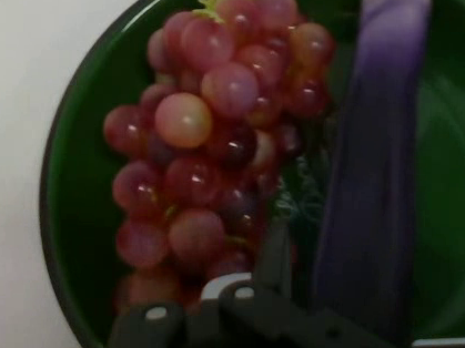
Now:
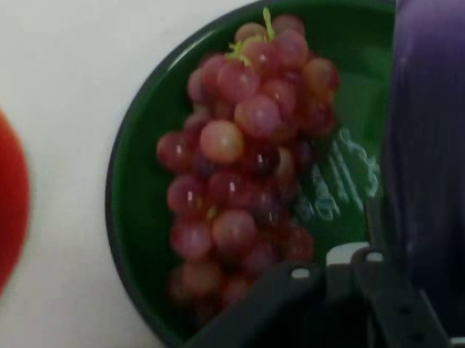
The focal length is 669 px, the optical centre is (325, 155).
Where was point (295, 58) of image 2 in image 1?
[281, 20]
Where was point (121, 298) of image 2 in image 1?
[58, 309]
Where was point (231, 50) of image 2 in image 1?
[201, 6]
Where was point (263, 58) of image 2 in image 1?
[241, 17]
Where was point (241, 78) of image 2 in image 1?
[211, 41]
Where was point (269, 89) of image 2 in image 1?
[246, 56]
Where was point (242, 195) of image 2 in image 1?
[208, 190]
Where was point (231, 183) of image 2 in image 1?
[194, 174]
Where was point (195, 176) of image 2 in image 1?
[150, 164]
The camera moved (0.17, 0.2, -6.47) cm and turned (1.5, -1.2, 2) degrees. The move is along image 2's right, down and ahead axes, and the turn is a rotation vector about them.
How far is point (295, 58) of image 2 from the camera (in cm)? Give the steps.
In image 1: (281, 20)
Lens distortion: small
Without the rotation = (281, 20) rotated by (-1.5, 1.2, -2) degrees = (291, 40)
Parallax in y = 40 - 58 = -18 px
Pixels from centre = 40 - 155 = -115 px
Depth = (focal length · move down - pixels from centre · move ahead) / parallax = (669 · 0.2 - (-115) · (-6.47)) / (-18) = (133.8 - 744.05) / (-18) = -610.25 / (-18) = 33.9 cm
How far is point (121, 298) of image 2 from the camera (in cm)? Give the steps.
In image 1: (58, 309)
Lens distortion: small
Without the rotation = (58, 309) rotated by (-1.5, 1.2, -2) degrees = (78, 335)
Parallax in x = 78 - 121 = -43 px
Pixels from centre = 78 - 325 = -247 px
Depth = (focal length · move right - pixels from centre · move ahead) / parallax = (669 · 0.17 - (-247) · (-6.47)) / (-43) = (113.73 - 1598.09) / (-43) = -1484.36 / (-43) = 34.5 cm
